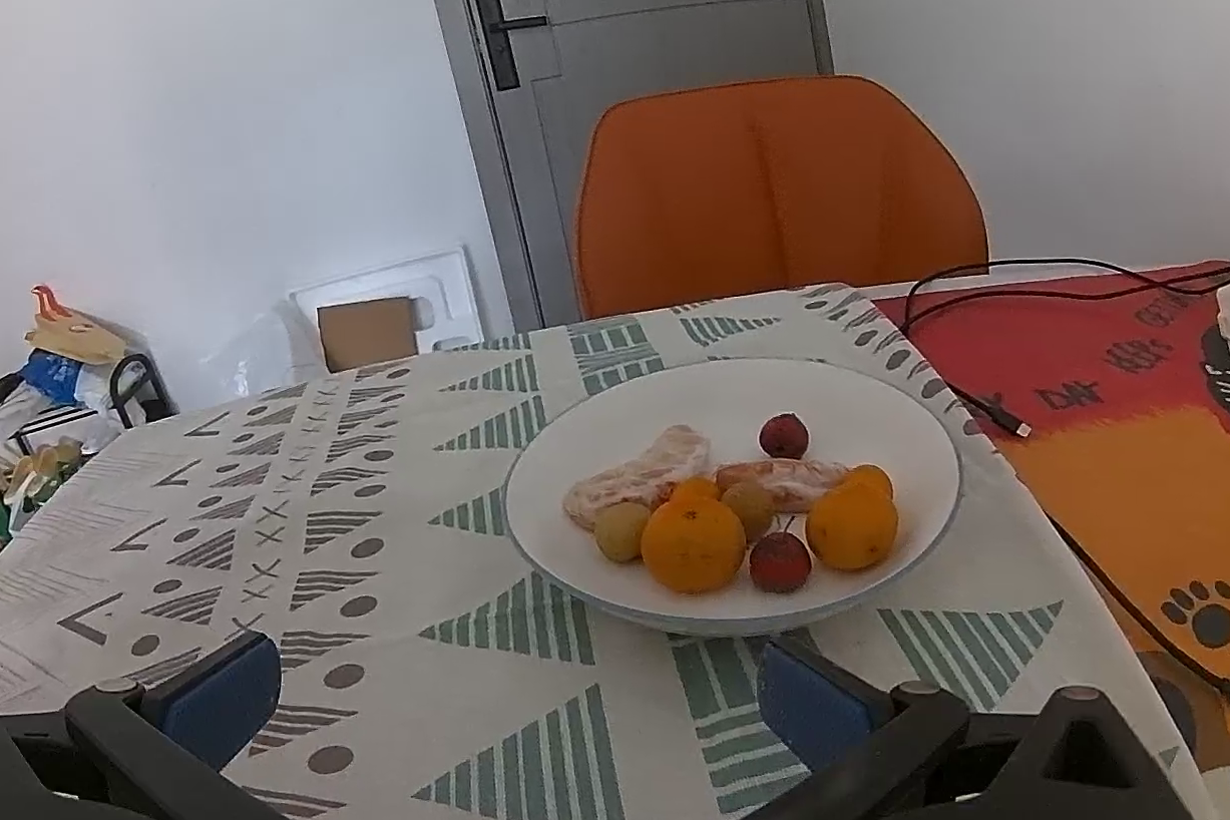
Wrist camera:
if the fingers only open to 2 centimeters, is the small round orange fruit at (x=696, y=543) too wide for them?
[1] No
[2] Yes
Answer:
2
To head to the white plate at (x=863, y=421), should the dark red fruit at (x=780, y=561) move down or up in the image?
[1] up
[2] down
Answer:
1
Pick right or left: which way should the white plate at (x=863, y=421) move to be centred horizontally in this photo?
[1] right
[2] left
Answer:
2
